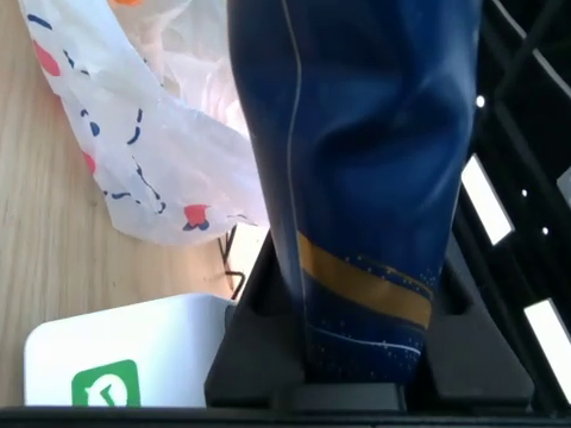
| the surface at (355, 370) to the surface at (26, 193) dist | 13.3 centimetres |
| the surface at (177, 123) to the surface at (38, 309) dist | 7.8 centimetres |
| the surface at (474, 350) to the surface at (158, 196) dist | 15.5 centimetres |
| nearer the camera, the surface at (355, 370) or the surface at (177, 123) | The surface at (355, 370) |
